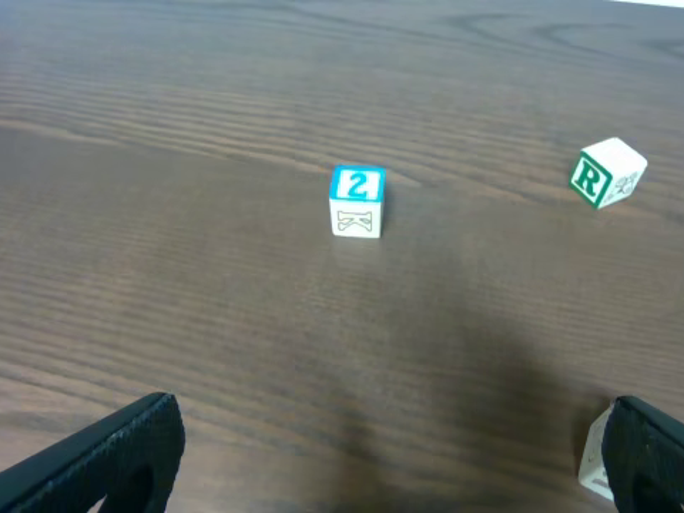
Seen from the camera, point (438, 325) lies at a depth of 24 cm.
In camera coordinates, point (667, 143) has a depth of 32 cm.
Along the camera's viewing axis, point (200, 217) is 30 cm out.
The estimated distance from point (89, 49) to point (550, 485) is 49 cm.
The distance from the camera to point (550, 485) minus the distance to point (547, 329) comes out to -5 cm.
